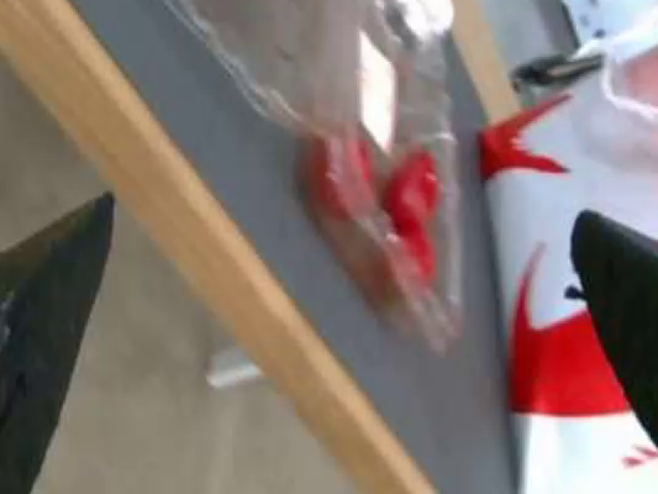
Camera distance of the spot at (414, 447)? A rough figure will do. 10 in
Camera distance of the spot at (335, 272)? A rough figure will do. 9 in
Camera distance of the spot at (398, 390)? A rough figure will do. 10 in
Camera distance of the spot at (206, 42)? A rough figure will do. 7 in
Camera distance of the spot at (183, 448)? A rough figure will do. 43 in
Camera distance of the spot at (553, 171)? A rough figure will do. 18 in
